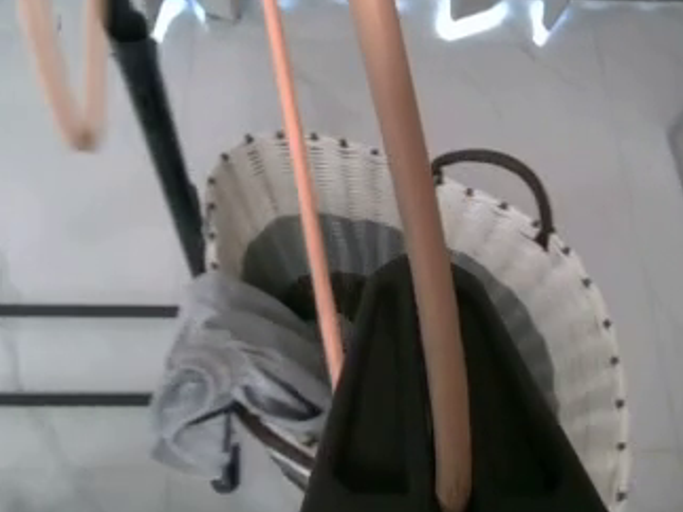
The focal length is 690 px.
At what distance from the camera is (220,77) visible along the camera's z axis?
128.9 centimetres

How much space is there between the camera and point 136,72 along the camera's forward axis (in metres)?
0.444

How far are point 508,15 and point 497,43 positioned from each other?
0.215 ft

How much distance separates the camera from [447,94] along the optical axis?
4.283 feet

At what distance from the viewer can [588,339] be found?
2.256 feet

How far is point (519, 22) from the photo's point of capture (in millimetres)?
1375

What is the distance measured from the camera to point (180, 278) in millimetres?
1131

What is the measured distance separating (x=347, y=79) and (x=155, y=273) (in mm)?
508

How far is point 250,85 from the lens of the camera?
4.218 ft

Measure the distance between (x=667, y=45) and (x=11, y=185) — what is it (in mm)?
1260

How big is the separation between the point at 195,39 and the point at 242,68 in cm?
10.8

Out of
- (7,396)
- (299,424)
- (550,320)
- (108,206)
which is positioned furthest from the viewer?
(108,206)

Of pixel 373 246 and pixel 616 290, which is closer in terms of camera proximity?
pixel 373 246

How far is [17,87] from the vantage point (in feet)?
4.107

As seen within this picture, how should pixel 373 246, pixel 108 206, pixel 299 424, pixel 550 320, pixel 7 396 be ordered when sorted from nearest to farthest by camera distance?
pixel 299 424, pixel 550 320, pixel 373 246, pixel 7 396, pixel 108 206

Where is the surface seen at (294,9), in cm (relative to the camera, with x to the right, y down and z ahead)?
(-9.1, -47.3, 135.8)

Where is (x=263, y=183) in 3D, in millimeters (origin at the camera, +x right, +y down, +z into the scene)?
(-90, -83, 799)

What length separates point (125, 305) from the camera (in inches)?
43.32

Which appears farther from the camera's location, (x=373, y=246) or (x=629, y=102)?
(x=629, y=102)

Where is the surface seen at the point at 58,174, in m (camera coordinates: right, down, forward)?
(-0.484, -0.137, 1.191)

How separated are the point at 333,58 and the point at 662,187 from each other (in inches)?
25.89

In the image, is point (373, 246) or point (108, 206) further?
point (108, 206)

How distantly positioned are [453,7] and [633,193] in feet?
1.609
